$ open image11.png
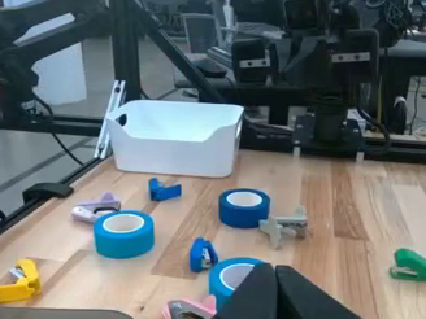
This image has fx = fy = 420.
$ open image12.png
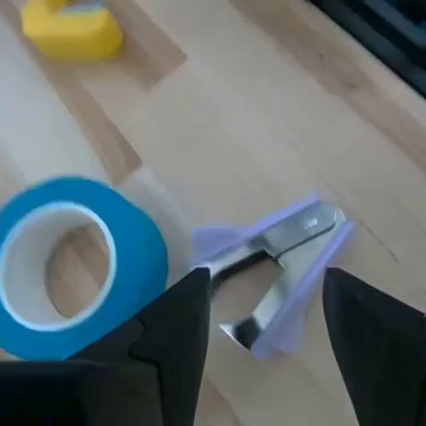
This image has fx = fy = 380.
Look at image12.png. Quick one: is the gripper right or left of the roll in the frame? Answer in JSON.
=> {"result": "right"}
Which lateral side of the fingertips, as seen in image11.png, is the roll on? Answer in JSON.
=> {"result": "left"}
